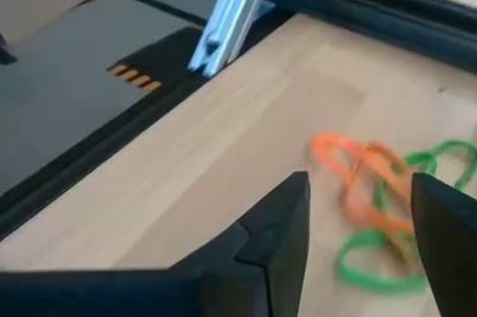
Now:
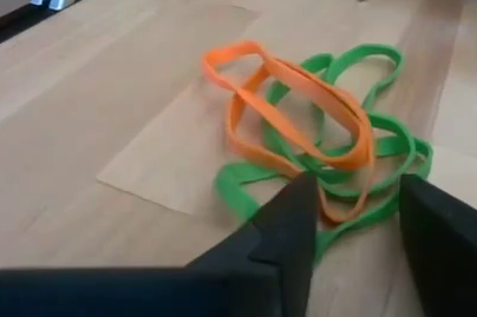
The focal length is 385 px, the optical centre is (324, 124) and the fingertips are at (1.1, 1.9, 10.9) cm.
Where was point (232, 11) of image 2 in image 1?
[345, 90]
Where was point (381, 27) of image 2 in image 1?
[458, 119]
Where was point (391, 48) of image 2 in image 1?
[470, 143]
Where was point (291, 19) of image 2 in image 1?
[390, 104]
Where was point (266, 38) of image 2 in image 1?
[373, 121]
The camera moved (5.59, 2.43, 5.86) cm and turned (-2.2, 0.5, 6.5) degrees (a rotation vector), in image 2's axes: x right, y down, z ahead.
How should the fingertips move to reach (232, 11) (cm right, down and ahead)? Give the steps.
In image 1: (345, 90)
Lens distortion: small
Corrected for the turn = (345, 90) rotated by (2.2, -0.5, -6.5) degrees = (337, 73)
Disparity in x = 337 - 232 = 105 px
Pixels from centre = 337 - 324 = 13 px
Depth = (focal length × move right - pixels from centre × move ahead) / disparity = (385 × 5.59 - 13 × 5.86) / 105 = (2152.15 - 76.18) / 105 = 2075.97 / 105 = 19.8 cm
Right of the camera ≈ -4.8 cm
Down from the camera ≈ -5.9 cm
From the fingertips = (right, down, depth) - fingertips = (-4.8, -5.9, 19.8) - (1.1, 1.9, 10.9) = (-5.9, -7.8, 8.9) cm
Between the fingers? no
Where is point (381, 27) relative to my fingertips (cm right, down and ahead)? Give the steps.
In image 1: (458, 119)
Lens distortion: small
Corrected for the turn = (458, 119) rotated by (2.2, -0.5, -6.5) degrees = (452, 89)
Disparity in x = 452 - 381 = 71 px
Pixels from centre = 452 - 324 = 128 px
Depth = (focal length × move right - pixels from centre × move ahead) / disparity = (385 × 5.59 - 128 × 5.86) / 71 = (2152.15 - 750.08) / 71 = 1402.07 / 71 = 19.7 cm
Right of the camera = (x - centre x) × depth / focal length = (381 - 324) × 19.7 / 385 = 2.9 cm
Down from the camera = (y - centre y) × depth / focal length = (27 - 124) × 19.7 / 385 = -5.0 cm
From the fingertips = (right, down, depth) - fingertips = (2.9, -5.0, 19.7) - (1.1, 1.9, 10.9) = (1.8, -6.9, 8.8) cm
Between the fingers? no
